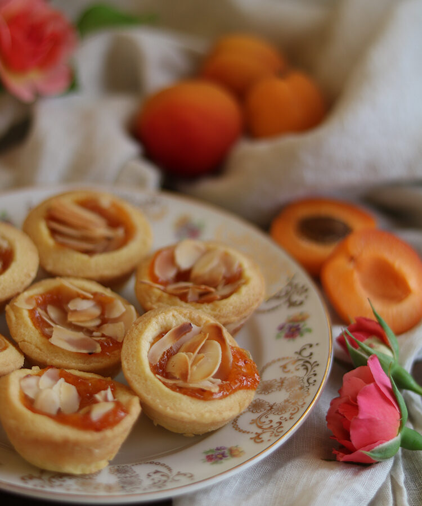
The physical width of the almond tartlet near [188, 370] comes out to 0.049 metres.
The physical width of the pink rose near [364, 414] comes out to 0.026 metres.
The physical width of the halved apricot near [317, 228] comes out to 0.048 metres.
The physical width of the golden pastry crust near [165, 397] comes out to 0.047 metres.
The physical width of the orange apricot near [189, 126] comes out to 0.049 metres.
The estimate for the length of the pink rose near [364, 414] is 0.038 metres.
